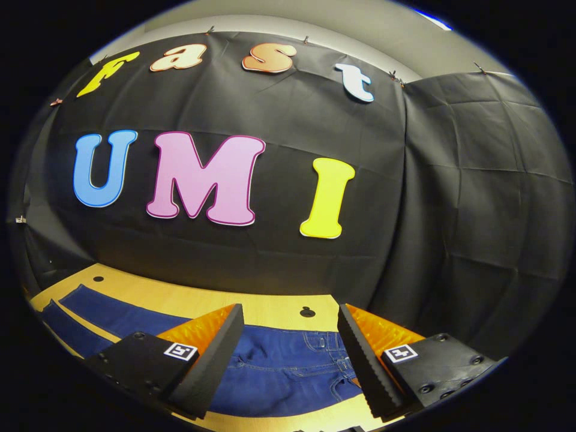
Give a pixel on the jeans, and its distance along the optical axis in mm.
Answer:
[294, 365], 301 mm

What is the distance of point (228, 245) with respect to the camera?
1.918 ft

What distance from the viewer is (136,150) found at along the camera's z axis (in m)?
0.455

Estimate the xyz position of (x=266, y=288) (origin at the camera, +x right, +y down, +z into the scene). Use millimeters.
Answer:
(-81, 301, 658)

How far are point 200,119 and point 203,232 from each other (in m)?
0.419

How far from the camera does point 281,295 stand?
2.239ft

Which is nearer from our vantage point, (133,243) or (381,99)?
(133,243)

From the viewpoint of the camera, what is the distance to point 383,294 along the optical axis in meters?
0.730

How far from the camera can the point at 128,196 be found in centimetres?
47.4

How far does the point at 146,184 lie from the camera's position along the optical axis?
0.491 metres

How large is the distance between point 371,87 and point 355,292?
3.661 feet

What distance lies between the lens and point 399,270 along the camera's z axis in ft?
2.300

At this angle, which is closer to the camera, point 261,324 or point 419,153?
point 261,324

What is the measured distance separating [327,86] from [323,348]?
101.9 centimetres

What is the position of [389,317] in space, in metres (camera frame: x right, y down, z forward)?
(0.464, 0.522, 0.668)

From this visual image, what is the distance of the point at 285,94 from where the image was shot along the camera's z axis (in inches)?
22.38

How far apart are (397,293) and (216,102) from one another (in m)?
1.106
